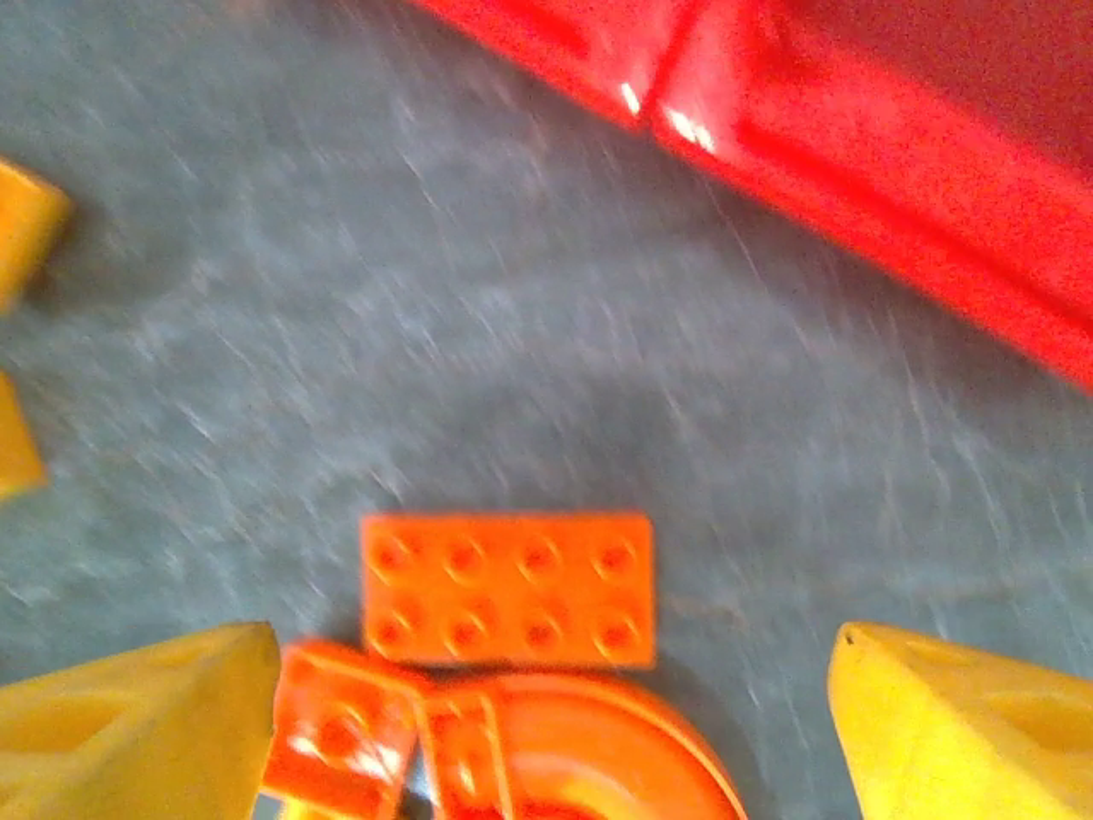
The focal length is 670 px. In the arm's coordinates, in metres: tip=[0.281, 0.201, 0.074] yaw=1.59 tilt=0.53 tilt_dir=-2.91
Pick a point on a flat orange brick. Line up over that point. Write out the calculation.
Flat orange brick: at (508, 590)
Spot straight below the gripper: (582, 586)
Gap right in the image ≈ -0.015 m
Gap up in the image ≈ -0.002 m
Image right, in the arm's axes = (cos(yaw), sin(yaw)) = (cos(1.59), sin(1.59)) = (-0.019, 1.000)
Image up, in the arm's axes = (-sin(yaw), cos(yaw)) = (-1.000, -0.019)
Move = gap right × image right + gap up × image up = -0.015 × (-0.019, 1.000) + (-0.002) × (-1.000, -0.019) = (0.002, -0.015) m
Target = tip + move = (0.281, 0.201) + (0.002, -0.015) = (0.283, 0.186) m
Length of the move = √(0.002² + (-0.015)²) = 0.015 m
Lined up before the move (within 0.02 m)? 0.015 < 0.02, so yes
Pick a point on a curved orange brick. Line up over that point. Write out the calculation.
Curved orange brick: at (590, 752)
Spot straight below the gripper: (582, 586)
Gap right in the image ≈ 0.002 m
Gap up in the image ≈ -0.035 m
Image right, in the arm's axes = (cos(yaw), sin(yaw)) = (cos(1.59), sin(1.59)) = (-0.019, 1.000)
Image up, in the arm's axes = (-sin(yaw), cos(yaw)) = (-1.000, -0.019)
Move = gap right × image right + gap up × image up = 0.002 × (-0.019, 1.000) + (-0.035) × (-1.000, -0.019) = (0.035, 0.003) m
Target = tip + move = (0.281, 0.201) + (0.035, 0.003) = (0.316, 0.204) m
Length of the move = √(0.035² + 0.003²) = 0.035 m
Lined up before the move (within 0.02 m)? 0.035 ≥ 0.02, so no
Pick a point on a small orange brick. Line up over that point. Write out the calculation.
Small orange brick: at (344, 737)
Spot straight below the gripper: (582, 586)
Gap right in the image ≈ -0.052 m
Gap up in the image ≈ -0.034 m
Image right, in the arm's axes = (cos(yaw), sin(yaw)) = (cos(1.59), sin(1.59)) = (-0.019, 1.000)
Image up, in the arm's axes = (-sin(yaw), cos(yaw)) = (-1.000, -0.019)
Move = gap right × image right + gap up × image up = -0.052 × (-0.019, 1.000) + (-0.034) × (-1.000, -0.019) = (0.035, -0.051) m
Target = tip + move = (0.281, 0.201) + (0.035, -0.051) = (0.316, 0.150) m
Length of the move = √(0.035² + (-0.051)²) = 0.062 m
Lined up before the move (within 0.02 m)? 0.062 ≥ 0.02, so no
